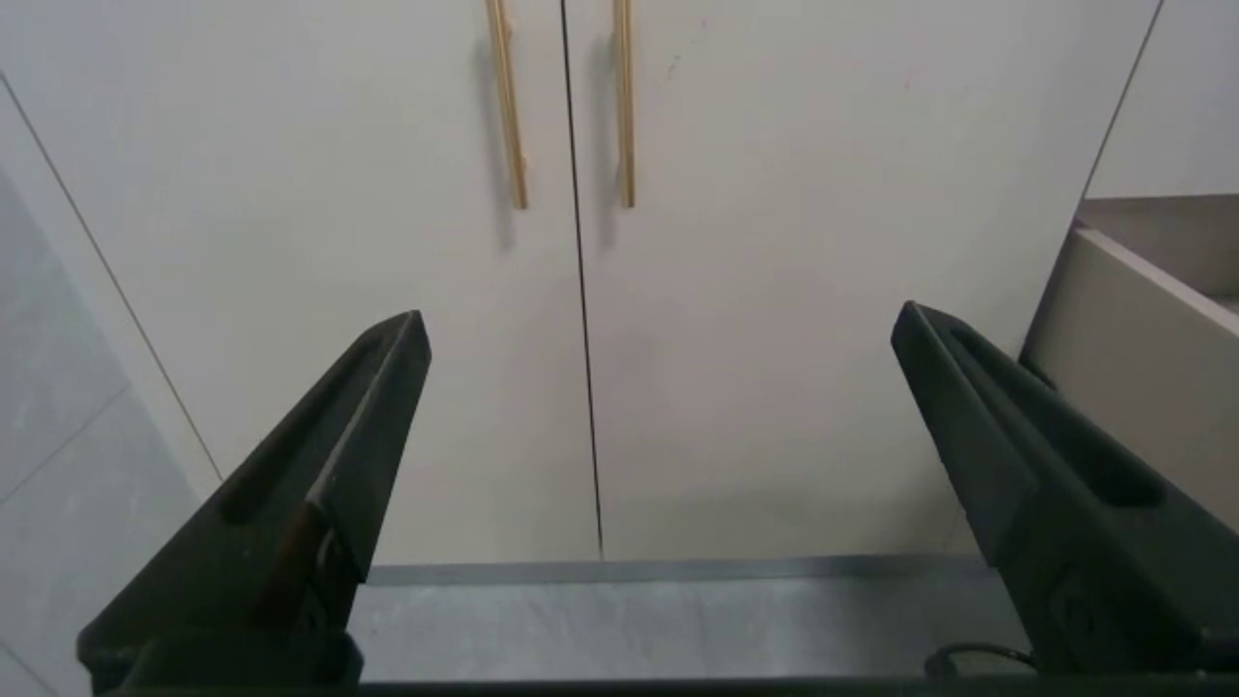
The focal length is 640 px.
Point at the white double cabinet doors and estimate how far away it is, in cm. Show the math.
Position in the image: (775, 289)
Edge pixels: (117, 282), (1044, 282)
Size in the image = 1044 − 117 = 927 px
Actual size ≈ 74.9 cm
Distance = focal length × actual size / size in the image = 640 × 74.9 / 927 = 51.7 cm
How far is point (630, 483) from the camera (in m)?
0.638
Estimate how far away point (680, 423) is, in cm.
59.2
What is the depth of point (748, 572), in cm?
78.6
